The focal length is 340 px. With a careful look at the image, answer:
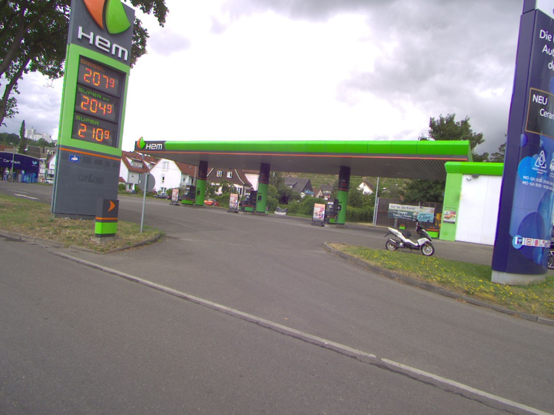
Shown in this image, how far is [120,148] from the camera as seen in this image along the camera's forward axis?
40.5ft

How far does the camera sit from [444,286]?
309 inches

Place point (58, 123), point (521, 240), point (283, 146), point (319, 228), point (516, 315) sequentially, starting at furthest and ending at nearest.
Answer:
point (283, 146) > point (319, 228) > point (58, 123) > point (521, 240) > point (516, 315)

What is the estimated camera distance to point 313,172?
32943mm

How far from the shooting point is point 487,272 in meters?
9.33

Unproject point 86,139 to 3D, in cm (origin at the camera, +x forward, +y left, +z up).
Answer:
(1164, 649, 222)

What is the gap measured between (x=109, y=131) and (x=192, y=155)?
18.1 metres

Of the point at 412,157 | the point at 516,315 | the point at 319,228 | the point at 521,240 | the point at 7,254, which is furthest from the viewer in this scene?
the point at 319,228

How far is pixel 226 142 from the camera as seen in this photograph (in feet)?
88.1

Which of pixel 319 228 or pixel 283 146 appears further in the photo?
pixel 283 146

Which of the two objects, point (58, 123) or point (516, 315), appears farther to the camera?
point (58, 123)

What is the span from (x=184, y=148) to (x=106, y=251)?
22.2 meters

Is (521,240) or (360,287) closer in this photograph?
(360,287)

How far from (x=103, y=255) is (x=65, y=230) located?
258 centimetres

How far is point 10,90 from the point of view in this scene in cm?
1402

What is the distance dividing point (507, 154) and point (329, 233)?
10.5 meters

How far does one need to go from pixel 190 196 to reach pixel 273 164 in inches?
357

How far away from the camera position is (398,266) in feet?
30.1

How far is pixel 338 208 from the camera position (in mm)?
26390

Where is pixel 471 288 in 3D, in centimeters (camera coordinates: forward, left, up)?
(766, -438, -176)

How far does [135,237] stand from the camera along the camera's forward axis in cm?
1015

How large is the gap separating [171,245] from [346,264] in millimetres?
5108

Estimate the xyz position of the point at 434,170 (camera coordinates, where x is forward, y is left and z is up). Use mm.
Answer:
(23190, -10599, 2395)
